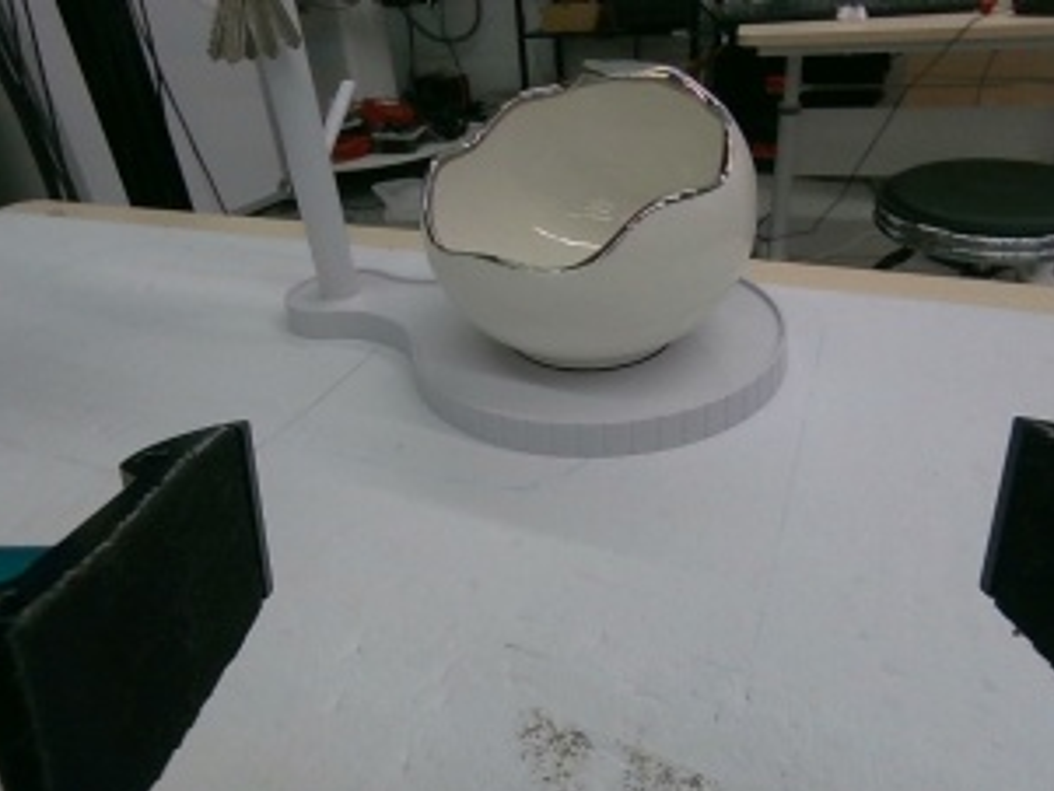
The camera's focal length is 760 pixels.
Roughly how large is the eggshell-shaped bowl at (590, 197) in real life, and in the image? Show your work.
Actual size ≈ 12.2 cm
Edges: (458, 310), (735, 126)
Apparent size = sqrt((735 - 458)^2 + (310 - 126)^2) = 333 px
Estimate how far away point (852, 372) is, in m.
0.322
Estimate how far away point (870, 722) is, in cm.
18.6
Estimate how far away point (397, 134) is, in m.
2.875
